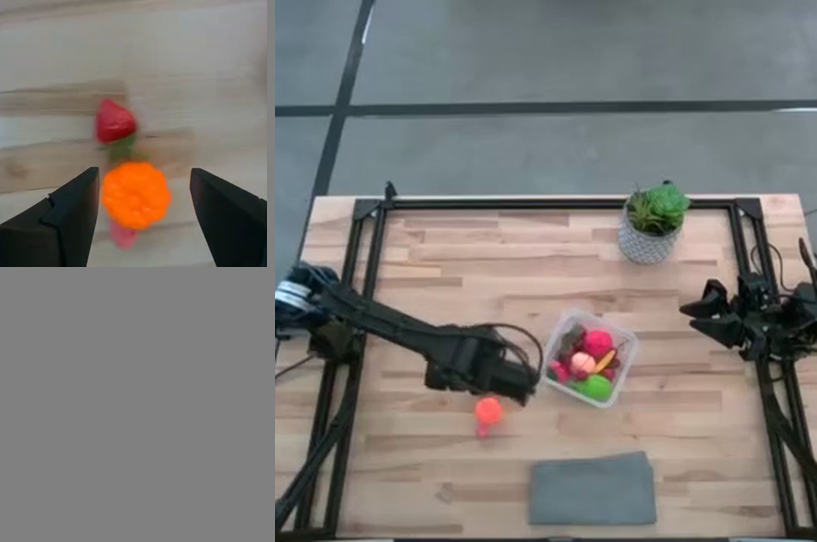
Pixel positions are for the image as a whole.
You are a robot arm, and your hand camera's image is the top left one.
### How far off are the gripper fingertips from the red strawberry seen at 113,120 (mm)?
69 mm.

